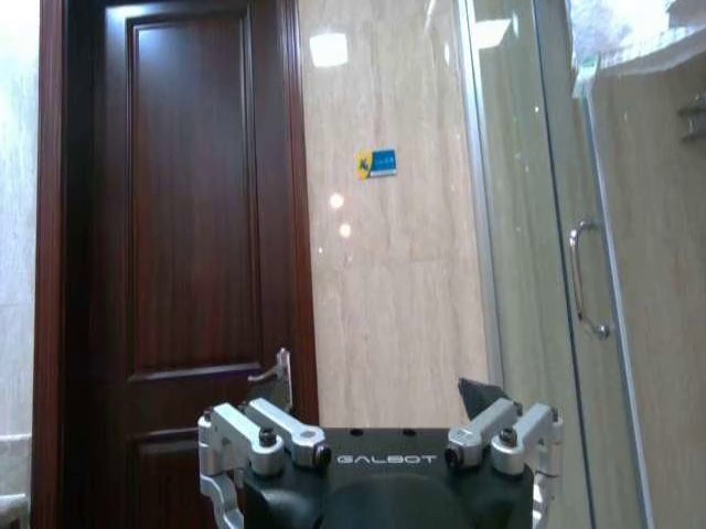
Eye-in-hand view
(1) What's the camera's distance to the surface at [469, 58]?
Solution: Somewhere near 114.0 centimetres.
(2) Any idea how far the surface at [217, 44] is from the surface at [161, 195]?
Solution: I'd say 45.4 centimetres.
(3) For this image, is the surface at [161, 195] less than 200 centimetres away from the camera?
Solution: yep
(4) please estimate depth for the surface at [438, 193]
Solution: 113.1 centimetres from the camera.
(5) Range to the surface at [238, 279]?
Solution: 120.5 centimetres or so.
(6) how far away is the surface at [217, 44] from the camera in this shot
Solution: Roughly 129.2 centimetres.
